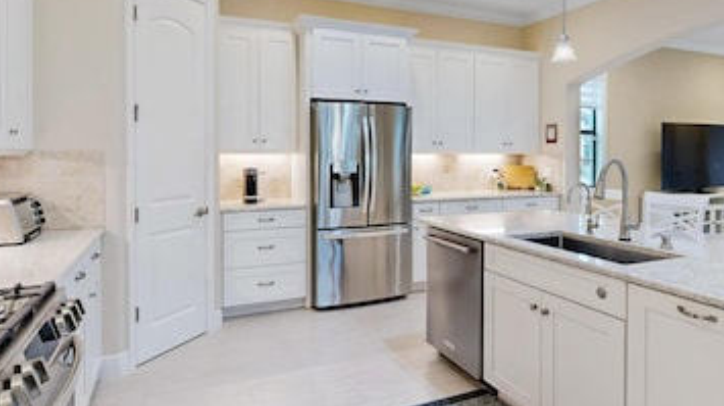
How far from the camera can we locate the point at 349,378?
3240mm

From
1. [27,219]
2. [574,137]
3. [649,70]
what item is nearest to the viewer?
[27,219]

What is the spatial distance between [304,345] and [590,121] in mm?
4961

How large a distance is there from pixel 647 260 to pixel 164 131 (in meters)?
2.97

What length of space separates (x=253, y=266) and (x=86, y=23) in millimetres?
2171

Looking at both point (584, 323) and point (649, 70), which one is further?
point (649, 70)

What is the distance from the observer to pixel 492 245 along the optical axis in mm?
2805

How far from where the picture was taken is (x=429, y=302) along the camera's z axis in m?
3.46

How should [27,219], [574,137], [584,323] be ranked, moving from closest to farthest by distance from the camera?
[584,323] < [27,219] < [574,137]

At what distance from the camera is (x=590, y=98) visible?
21.5ft

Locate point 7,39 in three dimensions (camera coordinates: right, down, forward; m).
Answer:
(-1.70, -0.80, 2.56)

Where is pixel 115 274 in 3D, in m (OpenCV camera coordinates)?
(-1.45, 0.41, 3.23)

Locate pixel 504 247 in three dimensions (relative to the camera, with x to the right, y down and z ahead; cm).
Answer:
(76, 23, 268)

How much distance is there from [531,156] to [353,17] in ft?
8.46

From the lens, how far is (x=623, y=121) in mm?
6470

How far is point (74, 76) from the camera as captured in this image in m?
3.06

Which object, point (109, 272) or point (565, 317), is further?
point (109, 272)

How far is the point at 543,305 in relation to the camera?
2.39m

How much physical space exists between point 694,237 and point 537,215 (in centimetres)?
107

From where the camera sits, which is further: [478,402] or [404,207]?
[404,207]

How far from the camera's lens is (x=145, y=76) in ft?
10.9

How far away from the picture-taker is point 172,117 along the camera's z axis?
11.6 feet

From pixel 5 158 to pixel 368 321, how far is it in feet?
8.80
